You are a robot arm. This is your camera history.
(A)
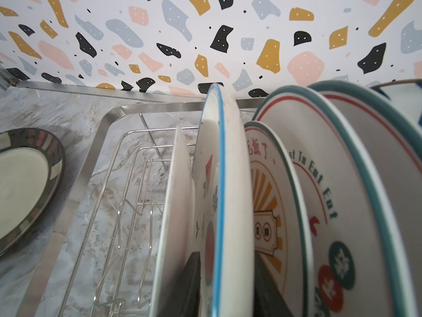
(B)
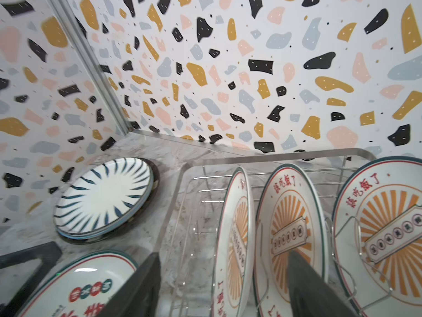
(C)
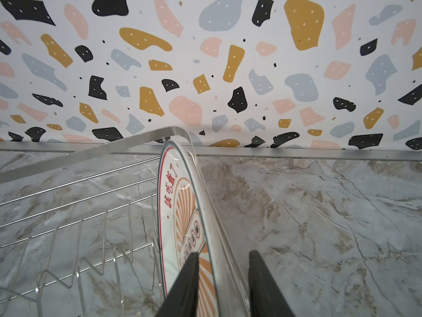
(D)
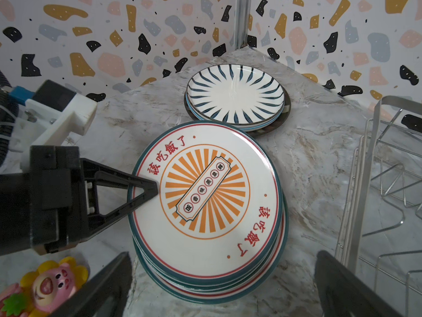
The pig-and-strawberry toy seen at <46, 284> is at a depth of 0.202 metres.
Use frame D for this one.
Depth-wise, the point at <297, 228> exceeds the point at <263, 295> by 0.041 metres.
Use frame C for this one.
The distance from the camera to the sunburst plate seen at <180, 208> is 0.161 metres.
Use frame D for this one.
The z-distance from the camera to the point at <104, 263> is 0.241 metres.
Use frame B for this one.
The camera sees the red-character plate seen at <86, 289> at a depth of 0.317 metres.
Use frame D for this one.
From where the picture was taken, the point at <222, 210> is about 0.227 metres away.
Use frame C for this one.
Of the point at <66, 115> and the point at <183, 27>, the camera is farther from the point at <66, 115>.
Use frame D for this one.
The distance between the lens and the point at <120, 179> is 0.200 metres.
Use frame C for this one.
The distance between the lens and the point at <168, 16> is 0.232 metres.
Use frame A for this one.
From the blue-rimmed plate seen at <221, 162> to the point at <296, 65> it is 0.311 metres.
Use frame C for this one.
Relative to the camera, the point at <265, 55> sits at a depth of 0.249 metres.
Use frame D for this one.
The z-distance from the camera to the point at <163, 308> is 0.211 metres.
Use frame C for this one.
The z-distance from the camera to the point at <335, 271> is 0.215 metres.
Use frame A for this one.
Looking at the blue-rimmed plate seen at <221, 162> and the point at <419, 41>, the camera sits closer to the blue-rimmed plate seen at <221, 162>.
